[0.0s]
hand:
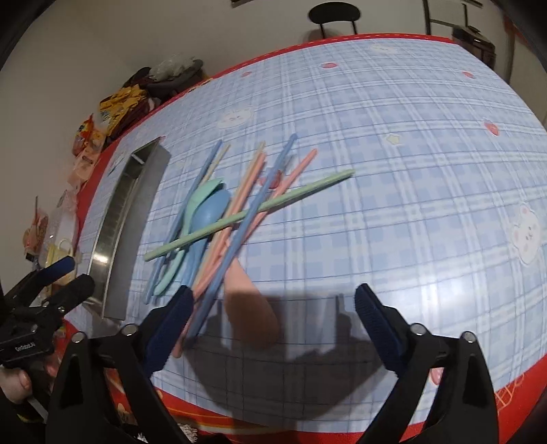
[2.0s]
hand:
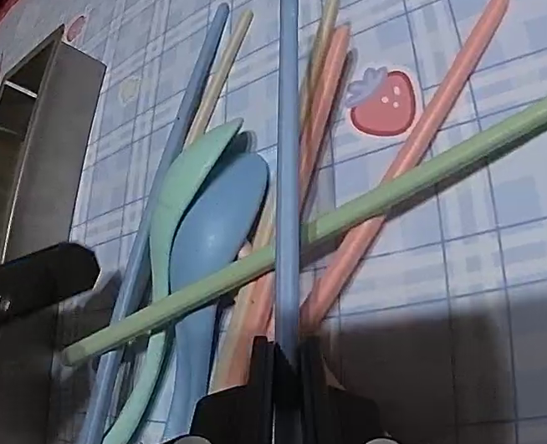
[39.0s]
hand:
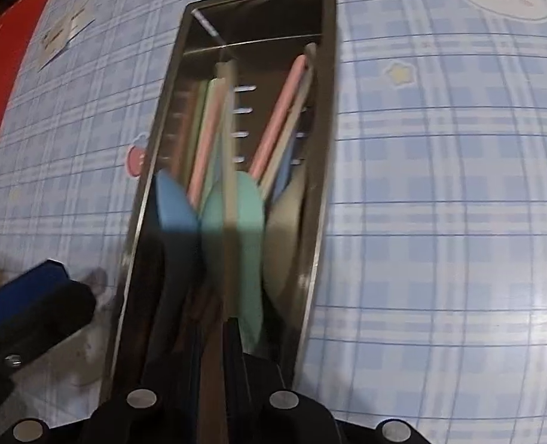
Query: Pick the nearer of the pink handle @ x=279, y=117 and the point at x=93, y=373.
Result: pink handle @ x=279, y=117
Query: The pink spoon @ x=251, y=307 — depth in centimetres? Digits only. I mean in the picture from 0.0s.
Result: 14.5
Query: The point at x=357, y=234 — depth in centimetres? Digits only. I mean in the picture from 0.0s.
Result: 15.5
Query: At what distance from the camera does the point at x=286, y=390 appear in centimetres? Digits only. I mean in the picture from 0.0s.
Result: 12.5
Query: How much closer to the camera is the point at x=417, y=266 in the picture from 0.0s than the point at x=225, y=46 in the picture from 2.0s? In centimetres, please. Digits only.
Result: 10.4
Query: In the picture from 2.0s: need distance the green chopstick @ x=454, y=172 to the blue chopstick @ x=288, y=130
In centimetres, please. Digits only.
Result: 5.1
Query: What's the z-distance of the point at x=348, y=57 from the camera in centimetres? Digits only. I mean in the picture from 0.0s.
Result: 26.5
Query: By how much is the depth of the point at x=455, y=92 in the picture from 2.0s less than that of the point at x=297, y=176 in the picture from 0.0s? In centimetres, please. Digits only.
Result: 5.2
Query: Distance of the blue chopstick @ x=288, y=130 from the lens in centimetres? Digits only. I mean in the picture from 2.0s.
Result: 15.3
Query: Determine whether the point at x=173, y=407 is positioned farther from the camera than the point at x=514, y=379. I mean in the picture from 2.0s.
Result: yes
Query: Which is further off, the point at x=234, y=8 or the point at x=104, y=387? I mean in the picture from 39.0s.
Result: point at x=234, y=8
